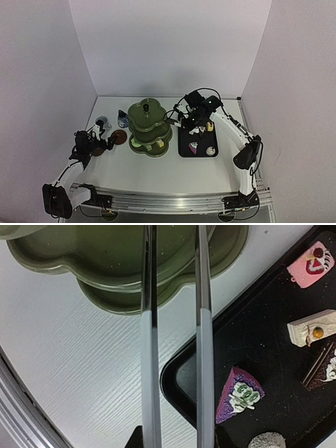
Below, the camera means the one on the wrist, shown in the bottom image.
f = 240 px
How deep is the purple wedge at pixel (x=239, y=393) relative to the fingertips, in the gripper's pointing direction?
13.6 centimeters.
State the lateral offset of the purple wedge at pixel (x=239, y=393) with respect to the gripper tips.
Right 7.1 centimeters.
